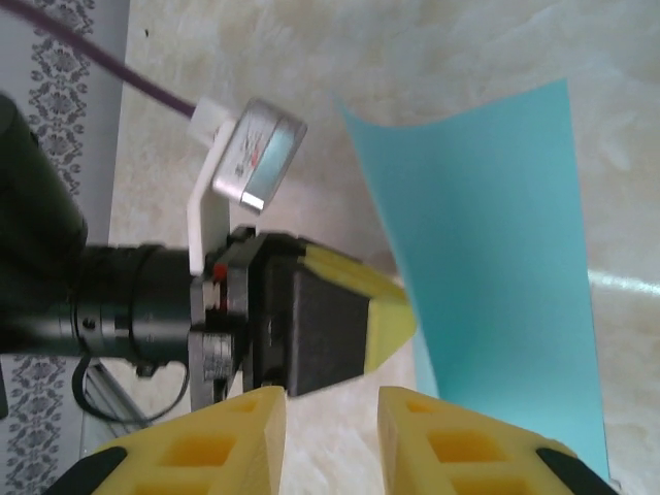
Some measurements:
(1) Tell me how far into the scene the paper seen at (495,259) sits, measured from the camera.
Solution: It's 21.9 cm away.
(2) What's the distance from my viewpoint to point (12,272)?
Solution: Estimated at 14.0 cm.
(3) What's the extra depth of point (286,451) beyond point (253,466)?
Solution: Something like 26.9 cm.
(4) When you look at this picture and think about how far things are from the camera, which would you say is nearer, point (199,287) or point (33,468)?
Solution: That's point (199,287).
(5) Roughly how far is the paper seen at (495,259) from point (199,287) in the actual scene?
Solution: roughly 15.3 cm
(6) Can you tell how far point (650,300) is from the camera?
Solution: The depth is 17.3 cm.
